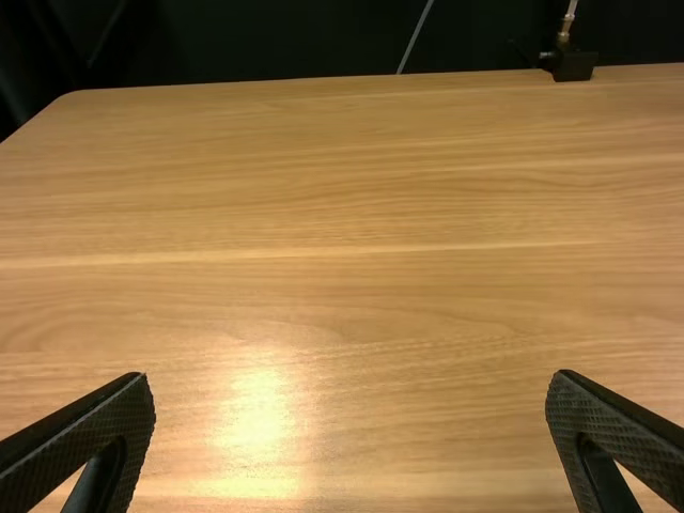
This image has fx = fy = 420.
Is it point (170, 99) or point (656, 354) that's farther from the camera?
point (170, 99)
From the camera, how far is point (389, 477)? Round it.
20 cm
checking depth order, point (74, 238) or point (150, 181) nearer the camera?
point (74, 238)
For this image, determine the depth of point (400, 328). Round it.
26 cm
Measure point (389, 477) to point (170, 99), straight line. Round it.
52 cm
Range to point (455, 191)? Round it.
36 cm
